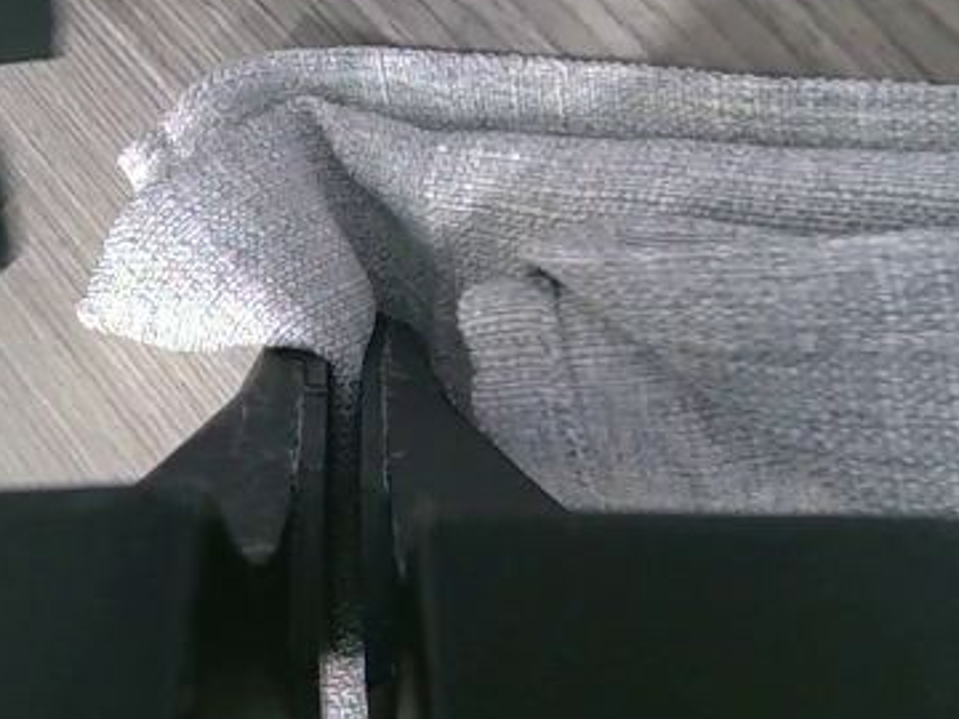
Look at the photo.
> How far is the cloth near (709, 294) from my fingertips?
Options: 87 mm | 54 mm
54 mm
